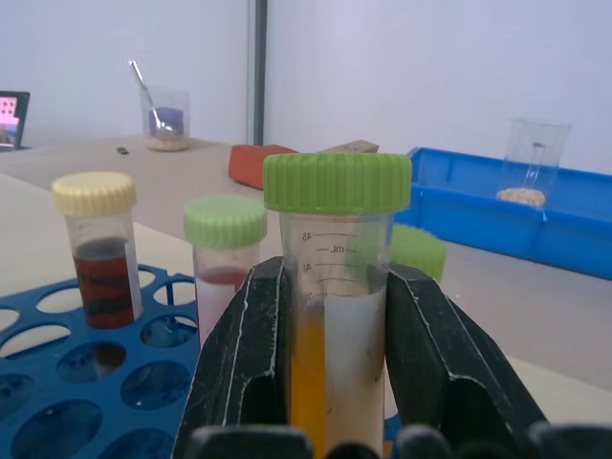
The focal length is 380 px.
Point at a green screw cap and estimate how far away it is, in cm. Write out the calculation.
Position in the image: (220, 220)
Endpoints: (184, 221), (266, 221)
Apparent size = 266 - 184 = 82 px
True size ≈ 3.3 cm
Distance from the camera = focal length * true size / apparent size = 380 * 3.3 / 82 = 15.3 cm
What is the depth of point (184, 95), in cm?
73.9
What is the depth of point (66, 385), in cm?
15.5
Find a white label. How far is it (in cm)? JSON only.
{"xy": [213, 296], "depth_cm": 15.9}
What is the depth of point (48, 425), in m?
0.140
